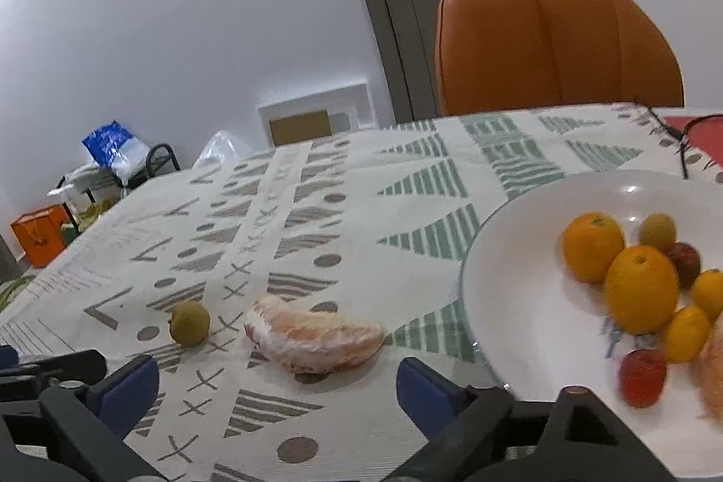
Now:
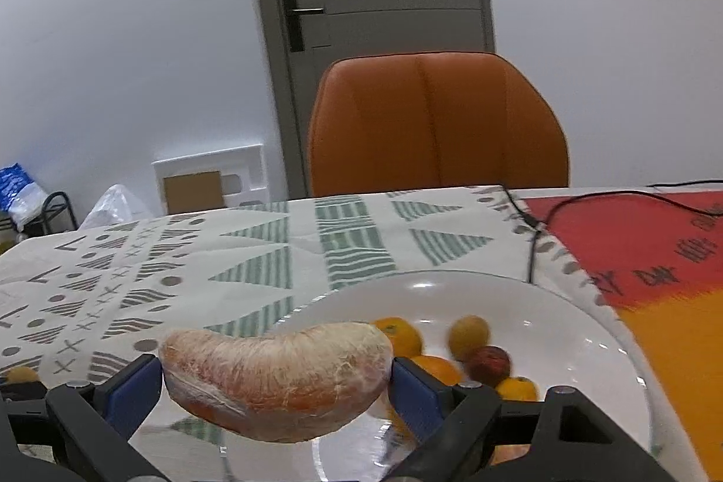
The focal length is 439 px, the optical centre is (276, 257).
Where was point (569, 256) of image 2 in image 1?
[717, 166]
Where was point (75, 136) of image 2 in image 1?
[173, 88]
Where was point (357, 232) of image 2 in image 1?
[516, 144]
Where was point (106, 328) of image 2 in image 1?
[276, 248]
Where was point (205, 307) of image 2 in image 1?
[383, 219]
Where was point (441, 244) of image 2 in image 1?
[598, 155]
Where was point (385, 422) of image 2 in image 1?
[601, 318]
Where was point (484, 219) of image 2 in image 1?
[630, 133]
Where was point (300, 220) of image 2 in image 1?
[453, 136]
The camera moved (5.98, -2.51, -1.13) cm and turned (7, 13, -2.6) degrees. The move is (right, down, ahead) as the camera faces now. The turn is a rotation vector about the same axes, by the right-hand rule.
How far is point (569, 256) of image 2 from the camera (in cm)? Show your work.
Same point in image 1: (717, 166)
Lens distortion: too large to triangulate
Depth ≈ 28.7 cm
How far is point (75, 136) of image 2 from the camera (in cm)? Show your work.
Same point in image 1: (173, 88)
Lens distortion: too large to triangulate
Depth ≈ 168.6 cm
